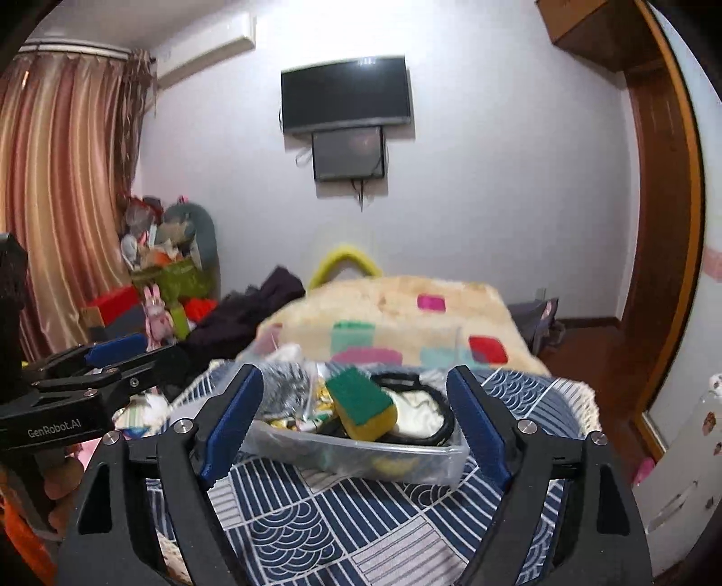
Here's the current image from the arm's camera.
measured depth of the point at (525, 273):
1.54 m
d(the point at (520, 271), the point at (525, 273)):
0.05 m
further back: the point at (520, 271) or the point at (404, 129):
the point at (520, 271)
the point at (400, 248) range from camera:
1.61 m
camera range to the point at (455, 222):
1.50 m
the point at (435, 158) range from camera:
1.38 m
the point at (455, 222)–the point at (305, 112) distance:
1.07 m
